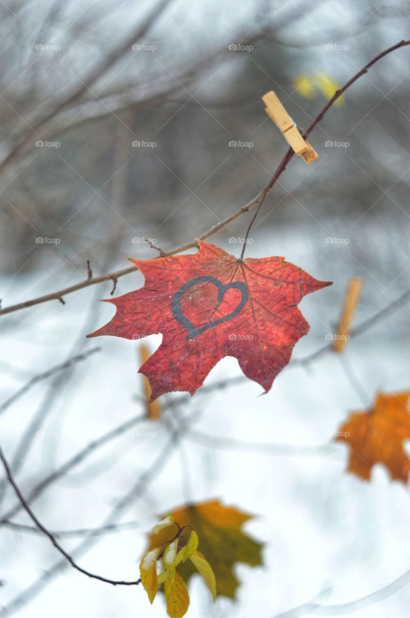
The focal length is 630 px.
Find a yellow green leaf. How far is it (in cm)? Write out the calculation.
Location: (215, 542)
Edges: (173, 510), (256, 565)
Apparent size = sqrt((256 - 173)^2 + (565 - 510)^2) = 100 px
Actual size ≈ 8.0 cm
Depth = focal length * actual size / apparent size = 630 * 8.0 / 100 = 50.4 cm
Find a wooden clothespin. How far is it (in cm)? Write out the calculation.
Location: (348, 313)
Edges: (337, 351), (357, 277)
Apparent size = sqrt((357 - 337)^2 + (351 - 277)^2) = 77 px
Actual size ≈ 5.9 cm
Depth = focal length * actual size / apparent size = 630 * 5.9 / 77 = 48.3 cm
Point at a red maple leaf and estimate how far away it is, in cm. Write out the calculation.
Location: (213, 315)
Edges: (88, 335), (330, 284)
Apparent size = sqrt((330 - 88)^2 + (335 - 284)^2) = 247 px
Actual size ≈ 12.7 cm
Depth = focal length * actual size / apparent size = 630 * 12.7 / 247 = 32.4 cm
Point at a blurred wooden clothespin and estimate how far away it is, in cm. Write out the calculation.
Location: (146, 388)
Edges: (141, 344), (154, 419)
Apparent size = sqrt((154 - 141)^2 + (419 - 344)^2) = 76 px
Actual size ≈ 6.2 cm
Depth = focal length * actual size / apparent size = 630 * 6.2 / 76 = 51.4 cm
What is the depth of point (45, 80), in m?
0.617
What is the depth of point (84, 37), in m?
0.622
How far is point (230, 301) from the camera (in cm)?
33.1
